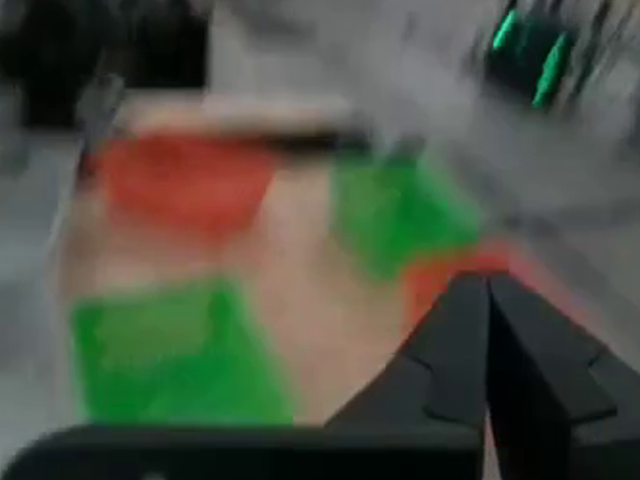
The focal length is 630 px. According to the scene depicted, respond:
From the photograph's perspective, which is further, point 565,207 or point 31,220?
point 565,207

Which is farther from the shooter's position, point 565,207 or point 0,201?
point 565,207

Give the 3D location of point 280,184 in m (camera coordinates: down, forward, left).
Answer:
(-0.068, 0.766, 0.045)

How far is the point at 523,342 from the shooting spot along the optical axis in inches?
3.05

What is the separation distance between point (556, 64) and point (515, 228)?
1.34 meters

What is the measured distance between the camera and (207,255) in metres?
0.62

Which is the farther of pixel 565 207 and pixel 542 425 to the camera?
pixel 565 207

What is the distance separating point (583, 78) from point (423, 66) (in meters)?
0.88

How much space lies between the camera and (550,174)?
8.311ft

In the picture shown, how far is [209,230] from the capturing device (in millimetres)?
655

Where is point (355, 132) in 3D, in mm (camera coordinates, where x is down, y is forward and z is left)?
(-148, 856, -51)

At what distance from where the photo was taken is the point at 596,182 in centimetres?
252.2

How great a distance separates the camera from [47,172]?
0.61m

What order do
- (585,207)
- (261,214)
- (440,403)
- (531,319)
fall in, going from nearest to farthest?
1. (440,403)
2. (531,319)
3. (261,214)
4. (585,207)

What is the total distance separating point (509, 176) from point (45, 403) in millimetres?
2256

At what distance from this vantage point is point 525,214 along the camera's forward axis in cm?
222.3

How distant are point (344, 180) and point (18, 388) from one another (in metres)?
0.34

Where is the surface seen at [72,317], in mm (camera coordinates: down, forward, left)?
(53, 465, 169)

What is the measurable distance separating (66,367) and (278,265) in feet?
0.69

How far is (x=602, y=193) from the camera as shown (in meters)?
2.44

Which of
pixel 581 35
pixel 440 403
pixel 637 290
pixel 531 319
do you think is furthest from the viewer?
pixel 581 35

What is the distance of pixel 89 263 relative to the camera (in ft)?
1.95

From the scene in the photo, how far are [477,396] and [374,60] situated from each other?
346.6cm
